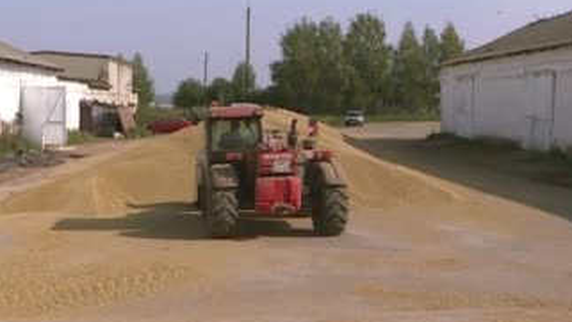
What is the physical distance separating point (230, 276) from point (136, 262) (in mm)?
1533

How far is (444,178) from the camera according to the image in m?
22.5

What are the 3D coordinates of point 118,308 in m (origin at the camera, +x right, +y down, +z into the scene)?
(-1.76, 1.55, 8.66)

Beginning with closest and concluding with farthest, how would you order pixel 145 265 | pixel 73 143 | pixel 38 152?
pixel 145 265, pixel 38 152, pixel 73 143

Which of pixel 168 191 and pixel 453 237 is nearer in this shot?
pixel 453 237

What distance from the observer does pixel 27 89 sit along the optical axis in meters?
33.7

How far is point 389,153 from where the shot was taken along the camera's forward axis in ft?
110

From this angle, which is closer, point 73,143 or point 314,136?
point 314,136

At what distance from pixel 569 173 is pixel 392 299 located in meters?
16.5

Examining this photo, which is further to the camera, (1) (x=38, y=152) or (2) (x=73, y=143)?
(2) (x=73, y=143)

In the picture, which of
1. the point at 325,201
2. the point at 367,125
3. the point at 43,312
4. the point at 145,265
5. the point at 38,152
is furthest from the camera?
the point at 367,125

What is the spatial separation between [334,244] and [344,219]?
621 millimetres

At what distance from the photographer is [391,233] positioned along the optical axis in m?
13.7

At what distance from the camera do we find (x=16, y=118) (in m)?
33.0

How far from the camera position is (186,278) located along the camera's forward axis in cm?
1003

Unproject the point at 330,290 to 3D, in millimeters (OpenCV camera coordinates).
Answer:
(487, 1450, 9457)

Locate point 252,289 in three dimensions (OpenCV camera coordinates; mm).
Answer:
(-391, 1449, 9488)

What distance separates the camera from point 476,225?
1472 cm

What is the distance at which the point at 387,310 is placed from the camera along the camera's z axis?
8459 millimetres

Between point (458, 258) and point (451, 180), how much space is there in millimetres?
10581

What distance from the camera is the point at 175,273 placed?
1028 centimetres

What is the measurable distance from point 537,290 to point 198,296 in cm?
379

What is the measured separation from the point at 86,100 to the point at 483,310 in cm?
4143
